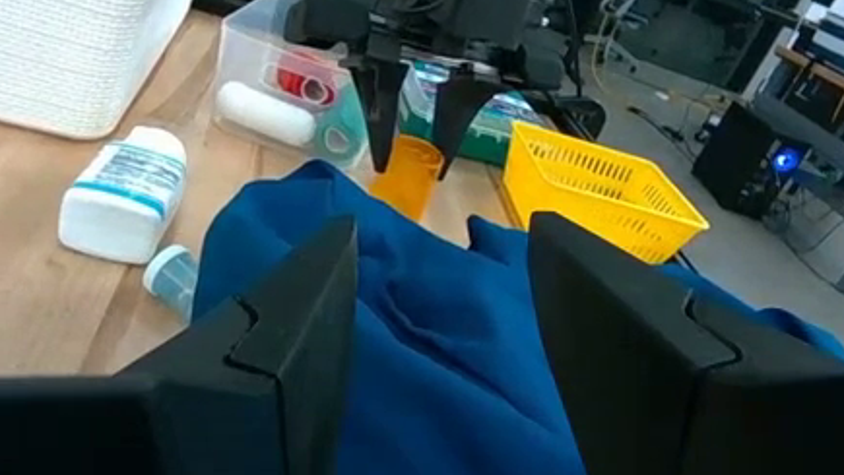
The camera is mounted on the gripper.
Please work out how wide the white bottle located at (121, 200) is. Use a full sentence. From the image, the width of the white bottle located at (121, 200) is estimated at 49 mm.
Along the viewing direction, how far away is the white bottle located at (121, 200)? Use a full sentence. The camera sees the white bottle located at (121, 200) at a depth of 313 mm.
